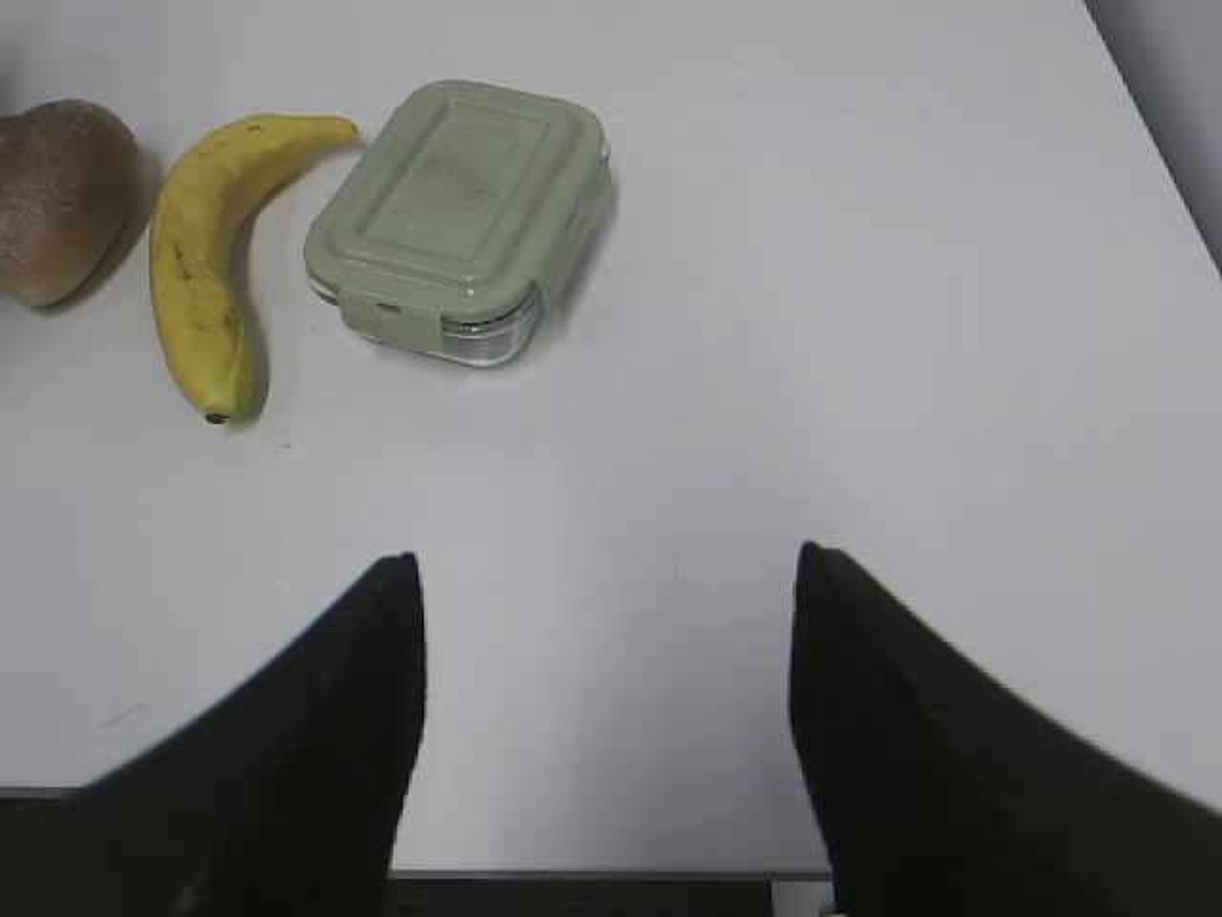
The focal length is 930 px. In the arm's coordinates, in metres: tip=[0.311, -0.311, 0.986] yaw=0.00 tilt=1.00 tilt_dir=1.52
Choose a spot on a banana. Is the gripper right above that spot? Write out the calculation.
Banana: pixel (231, 170)
Spot straight below the gripper: (546, 872)
Offset right in the picture: about -0.158 m
Offset up in the picture: about 0.312 m
Picture right, in the arm's axes = (cos(yaw), sin(yaw)) = (cos(0.00), sin(0.00)) = (1.000, 0.000)
Picture up, in the arm's axes = (-sin(yaw), cos(yaw)) = (0.000, 1.000)
Move = offset right * picture right + offset up * picture up = -0.158 * (1.000, 0.000) + 0.312 * (0.000, 1.000) = (-0.158, 0.312) m
Target = tip + move = (0.311, -0.311) + (-0.158, 0.312) = (0.153, 0.001) m
Length of the move = sqrt((-0.158)^2 + 0.312^2) = 0.350 m
Lined up (within 0.02 m)? 0.350 >= 0.02, so no
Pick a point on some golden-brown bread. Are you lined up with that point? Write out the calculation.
Golden-brown bread: pixel (69, 157)
Spot straight below the gripper: (546, 872)
Offset right in the picture: about -0.222 m
Offset up in the picture: about 0.296 m
Picture right, in the arm's axes = (cos(yaw), sin(yaw)) = (cos(0.00), sin(0.00)) = (1.000, 0.000)
Picture up, in the arm's axes = (-sin(yaw), cos(yaw)) = (0.000, 1.000)
Move = offset right * picture right + offset up * picture up = -0.222 * (1.000, 0.000) + 0.296 * (0.000, 1.000) = (-0.222, 0.296) m
Target = tip + move = (0.311, -0.311) + (-0.222, 0.296) = (0.089, -0.015) m
Length of the move = sqrt((-0.222)^2 + 0.296^2) = 0.370 m
Lined up (within 0.02 m)? 0.370 >= 0.02, so no
